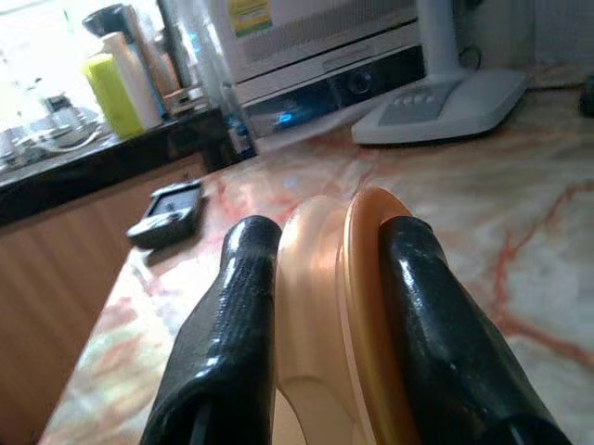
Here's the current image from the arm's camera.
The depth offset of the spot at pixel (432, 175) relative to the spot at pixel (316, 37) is -25.0 cm.
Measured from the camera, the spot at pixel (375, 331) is 7.1 cm away.
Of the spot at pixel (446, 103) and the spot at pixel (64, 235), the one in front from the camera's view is the spot at pixel (446, 103).
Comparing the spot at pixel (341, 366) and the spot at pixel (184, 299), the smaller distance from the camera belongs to the spot at pixel (341, 366).
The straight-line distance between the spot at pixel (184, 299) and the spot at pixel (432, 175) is 27.8 cm.
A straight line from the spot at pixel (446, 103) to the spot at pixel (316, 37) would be 30.1 cm long.
